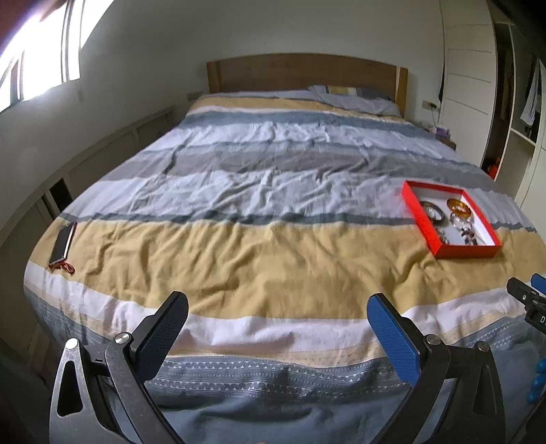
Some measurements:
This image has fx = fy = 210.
Input: Is the spot at pixel (x=182, y=181) more than 90 centimeters from where the picture was taken? Write 1 for yes and 0 for no.
Output: 0
Input: Taking 100 centimeters as the threshold, is the spot at pixel (x=381, y=163) beyond it from the camera? Write 1 for yes and 0 for no.
Output: 0
Input: Estimate the camera's range to the spot at pixel (x=250, y=79).
Output: Approx. 150.4 centimeters.
Input: How far from the camera would you say the spot at pixel (x=289, y=199) is?
Output: Approx. 41.2 centimeters.
